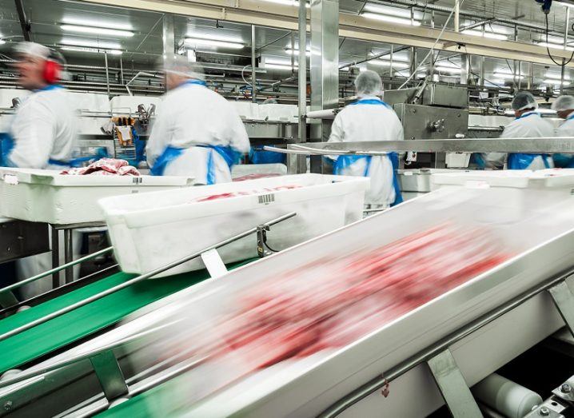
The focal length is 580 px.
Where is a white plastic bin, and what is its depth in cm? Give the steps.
Pixel: (227, 217)
Edges: (112, 236), (364, 198)
Apparent size = sqrt((364 - 112)^2 + (236 - 198)^2) = 255 px
Real size: about 92.6 cm
Depth = focal length * real size / apparent size = 580 * 92.6 / 255 = 210.6 cm
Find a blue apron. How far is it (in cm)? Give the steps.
Pixel: (355, 158)
Edges: (352, 103), (391, 205)
Apparent size = sqrt((391 - 352)^2 + (205 - 103)^2) = 109 px
Real size: about 73.2 cm
Depth = focal length * real size / apparent size = 580 * 73.2 / 109 = 389.5 cm
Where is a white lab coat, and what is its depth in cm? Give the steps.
Pixel: (35, 151)
Edges: (38, 293), (46, 90)
Apparent size = sqrt((46 - 38)^2 + (293 - 90)^2) = 203 px
Real size: about 113.8 cm
Depth = focal length * real size / apparent size = 580 * 113.8 / 203 = 325.1 cm
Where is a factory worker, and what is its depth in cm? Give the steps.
Pixel: (370, 129)
Edges: (360, 73), (378, 206)
Apparent size = sqrt((378 - 360)^2 + (206 - 73)^2) = 134 px
Real size: about 91.2 cm
Depth = focal length * real size / apparent size = 580 * 91.2 / 134 = 394.7 cm
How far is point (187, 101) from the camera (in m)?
3.360
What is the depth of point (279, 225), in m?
2.175
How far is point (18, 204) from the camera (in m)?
2.825
